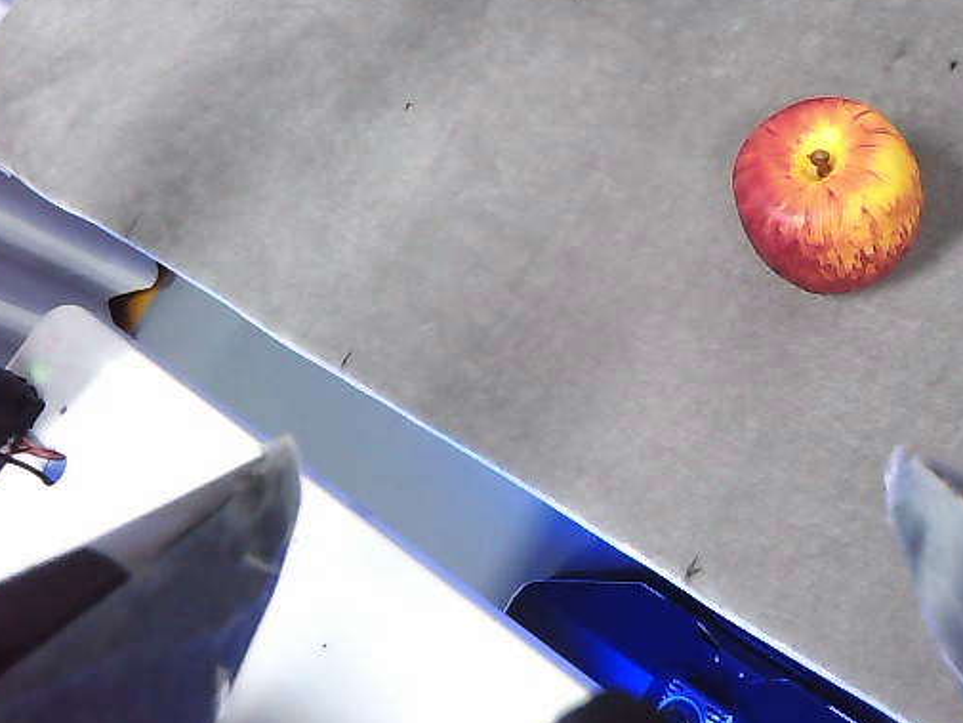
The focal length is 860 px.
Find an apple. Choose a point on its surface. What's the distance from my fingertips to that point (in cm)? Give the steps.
Where the fingertips would meet: at (600, 470), depth ≈ 13.4 cm
Apple: at (828, 193), depth ≈ 31.2 cm
Ahead = object depth − fingertip depth = 31.2 − 13.4 = 17.8 cm
Right of the fingertips ≈ 8.3 cm
Down from the fingertips ≈ -6.6 cm
Distance = √(ahead² + right² + down²) = √(17.8² + 8.3² + (-6.6)²) = 20.7 cm
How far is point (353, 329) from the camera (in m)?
0.461
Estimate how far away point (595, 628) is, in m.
1.014
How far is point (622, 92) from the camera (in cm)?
45.0
